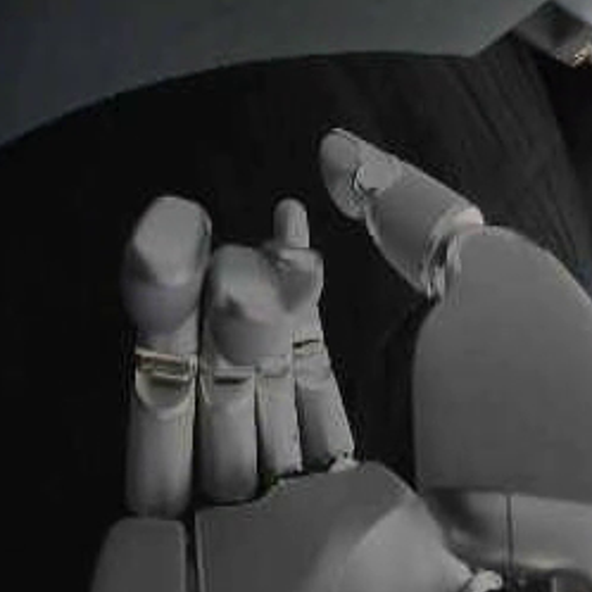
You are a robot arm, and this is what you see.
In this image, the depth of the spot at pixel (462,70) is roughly 1.38 m.
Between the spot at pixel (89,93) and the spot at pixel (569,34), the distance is 1.78 m.
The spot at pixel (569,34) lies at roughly 0.92 m from the camera.
